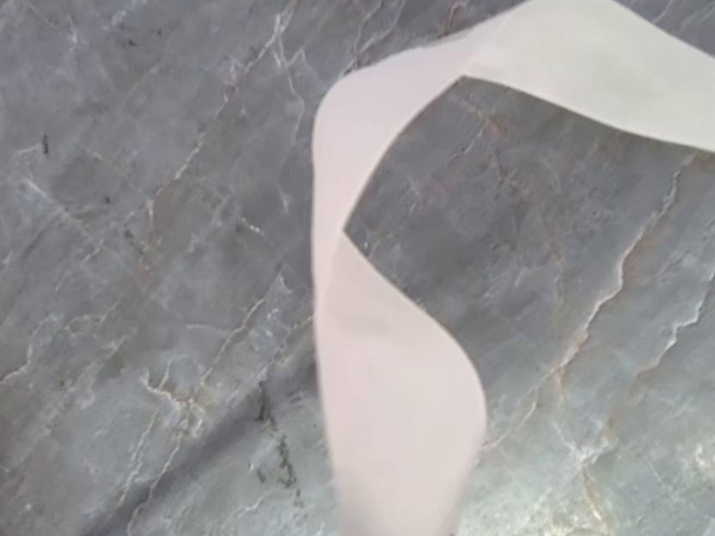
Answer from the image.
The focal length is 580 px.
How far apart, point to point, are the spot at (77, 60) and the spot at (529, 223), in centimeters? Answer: ~14.2 cm
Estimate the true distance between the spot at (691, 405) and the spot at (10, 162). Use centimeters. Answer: ~20.8 cm
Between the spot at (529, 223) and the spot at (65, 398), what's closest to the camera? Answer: The spot at (529, 223)
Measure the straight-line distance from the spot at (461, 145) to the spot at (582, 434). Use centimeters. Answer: ~8.3 cm
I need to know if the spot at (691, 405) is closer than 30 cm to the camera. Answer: Yes
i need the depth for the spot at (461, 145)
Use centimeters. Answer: ~16.1 cm
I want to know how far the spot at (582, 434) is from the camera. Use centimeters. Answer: ~16.2 cm
